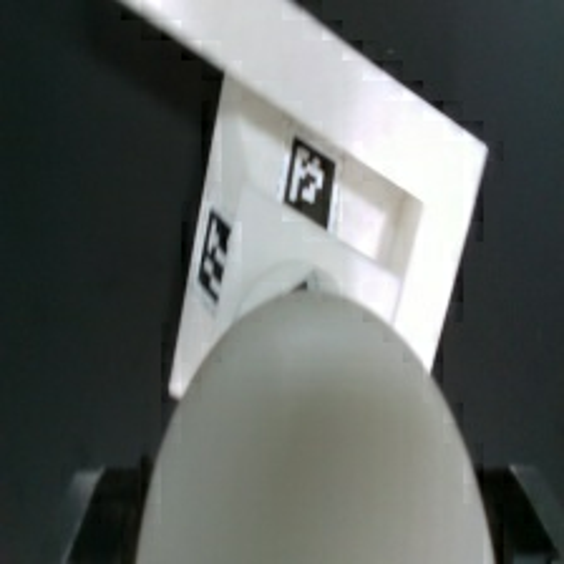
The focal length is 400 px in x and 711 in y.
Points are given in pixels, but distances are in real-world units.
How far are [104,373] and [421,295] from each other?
15.2 cm

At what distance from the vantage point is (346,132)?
15.8cm

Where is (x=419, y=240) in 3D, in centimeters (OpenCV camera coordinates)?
(5.7, -0.9, 17.0)

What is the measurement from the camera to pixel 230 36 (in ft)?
0.490

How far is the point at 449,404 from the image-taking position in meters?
0.212

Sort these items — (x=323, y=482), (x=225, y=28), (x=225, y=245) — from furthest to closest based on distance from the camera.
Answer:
(x=225, y=245) > (x=225, y=28) > (x=323, y=482)

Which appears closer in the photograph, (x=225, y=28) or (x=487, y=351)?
(x=225, y=28)

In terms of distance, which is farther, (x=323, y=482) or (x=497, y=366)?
(x=497, y=366)

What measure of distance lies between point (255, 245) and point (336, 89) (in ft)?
0.176

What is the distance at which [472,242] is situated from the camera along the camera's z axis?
0.656 feet

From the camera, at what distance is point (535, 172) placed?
19.7cm

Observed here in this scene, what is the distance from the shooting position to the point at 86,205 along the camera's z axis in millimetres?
184

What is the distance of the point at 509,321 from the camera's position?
20.7cm

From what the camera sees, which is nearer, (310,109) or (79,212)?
(310,109)

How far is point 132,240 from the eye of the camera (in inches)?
7.41

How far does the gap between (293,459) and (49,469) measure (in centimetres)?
18.7

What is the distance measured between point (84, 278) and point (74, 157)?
0.105ft

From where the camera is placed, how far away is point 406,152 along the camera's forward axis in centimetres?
16.2

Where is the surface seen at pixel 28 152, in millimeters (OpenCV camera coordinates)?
(-115, -32, 179)

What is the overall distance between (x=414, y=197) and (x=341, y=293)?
0.061 metres

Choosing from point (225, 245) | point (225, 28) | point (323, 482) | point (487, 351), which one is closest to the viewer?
point (323, 482)

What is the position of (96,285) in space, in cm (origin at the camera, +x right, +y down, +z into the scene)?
(-9.0, 0.2, 19.0)

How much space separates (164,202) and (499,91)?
6.35 inches
